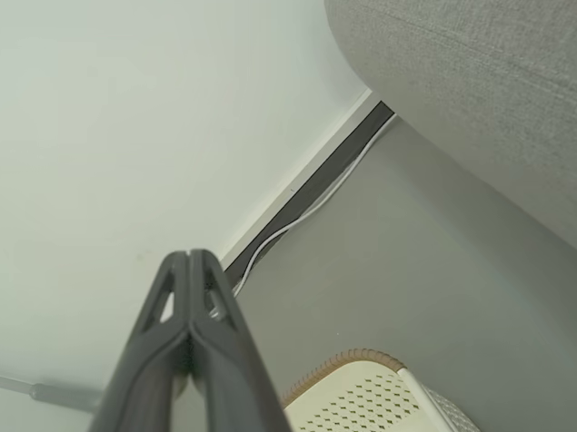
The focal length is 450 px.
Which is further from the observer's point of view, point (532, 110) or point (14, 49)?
point (14, 49)

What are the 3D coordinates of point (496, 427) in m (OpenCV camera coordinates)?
(0.182, 0.190, 0.449)

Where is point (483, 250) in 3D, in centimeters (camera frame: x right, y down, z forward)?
(19.6, 3.6, 52.5)

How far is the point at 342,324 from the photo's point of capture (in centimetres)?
61.3

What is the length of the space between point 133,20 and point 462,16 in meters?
0.367

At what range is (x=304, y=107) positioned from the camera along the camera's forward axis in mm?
634

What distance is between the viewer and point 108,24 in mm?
482

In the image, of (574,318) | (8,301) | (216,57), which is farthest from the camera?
(8,301)

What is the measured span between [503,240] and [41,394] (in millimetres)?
766

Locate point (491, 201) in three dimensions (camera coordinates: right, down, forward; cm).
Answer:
(20.8, -1.5, 54.1)

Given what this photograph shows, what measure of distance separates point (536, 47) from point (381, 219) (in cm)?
42.4

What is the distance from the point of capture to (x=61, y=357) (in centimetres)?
76.8

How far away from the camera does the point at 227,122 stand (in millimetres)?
608

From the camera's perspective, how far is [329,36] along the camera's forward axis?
586mm

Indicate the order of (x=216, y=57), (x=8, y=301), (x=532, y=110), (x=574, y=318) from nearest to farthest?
(x=532, y=110) < (x=574, y=318) < (x=216, y=57) < (x=8, y=301)

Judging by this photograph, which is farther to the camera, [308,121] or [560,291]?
[308,121]

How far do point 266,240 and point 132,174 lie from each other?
0.246m

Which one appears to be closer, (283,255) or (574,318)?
(574,318)

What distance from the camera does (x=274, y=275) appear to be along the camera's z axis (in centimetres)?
74.2

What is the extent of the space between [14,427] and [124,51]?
64.6 cm

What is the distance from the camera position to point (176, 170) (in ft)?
2.047

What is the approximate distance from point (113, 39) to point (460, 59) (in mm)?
383

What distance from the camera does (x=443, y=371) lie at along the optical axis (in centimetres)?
50.1
